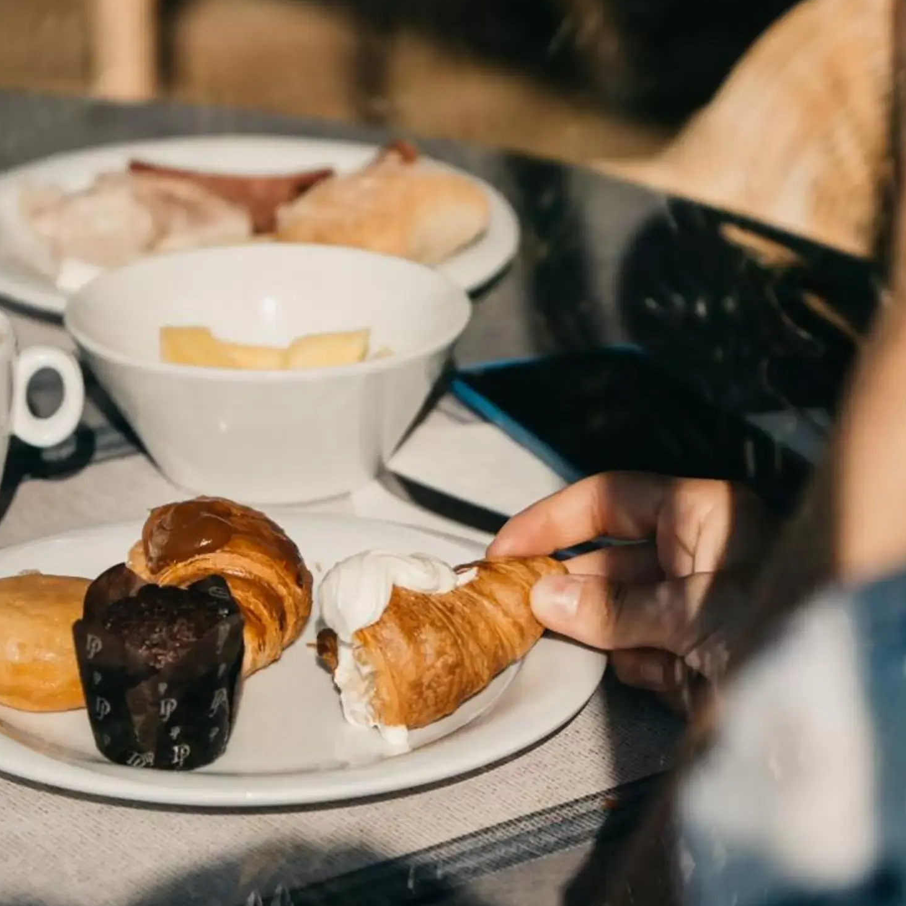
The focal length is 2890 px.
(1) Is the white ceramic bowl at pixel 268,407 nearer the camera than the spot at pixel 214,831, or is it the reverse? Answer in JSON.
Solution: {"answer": "spot at pixel 214,831"}
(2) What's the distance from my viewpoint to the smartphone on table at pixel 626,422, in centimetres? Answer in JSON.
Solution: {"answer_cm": 110.4}
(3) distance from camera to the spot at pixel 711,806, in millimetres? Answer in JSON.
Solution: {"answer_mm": 690}
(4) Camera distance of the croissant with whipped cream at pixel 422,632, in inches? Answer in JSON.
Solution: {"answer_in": 35.9}
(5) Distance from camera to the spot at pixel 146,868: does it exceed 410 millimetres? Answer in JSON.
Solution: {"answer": true}
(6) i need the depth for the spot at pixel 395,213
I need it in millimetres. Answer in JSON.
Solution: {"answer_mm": 1288}
